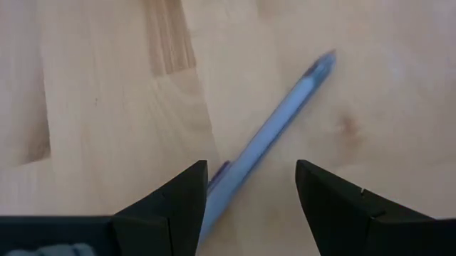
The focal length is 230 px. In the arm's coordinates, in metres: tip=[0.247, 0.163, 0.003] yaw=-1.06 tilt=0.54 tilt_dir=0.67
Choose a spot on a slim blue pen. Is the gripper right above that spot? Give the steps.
Slim blue pen: pixel (267, 135)
Where the gripper would land: (251, 168)
Error right in the picture ≈ 0.008 m
Error up in the picture ≈ 0.017 m
Picture right, in the arm's axes = (cos(yaw), sin(yaw)) = (cos(-1.06), sin(-1.06)) = (0.489, -0.872)
Picture up, in the arm's axes = (-sin(yaw), cos(yaw)) = (0.872, 0.489)
Move = error right × picture right + error up × picture up = 0.008 × (0.489, -0.872) + 0.017 × (0.872, 0.489) = (0.019, 0.001) m
Goal = tip + move = (0.247, 0.163) + (0.019, 0.001) = (0.266, 0.164) m
Distance to move = √(0.019² + 0.001²) = 0.019 m
Lined up (within 0.02 m)? 0.019 < 0.02, so yes
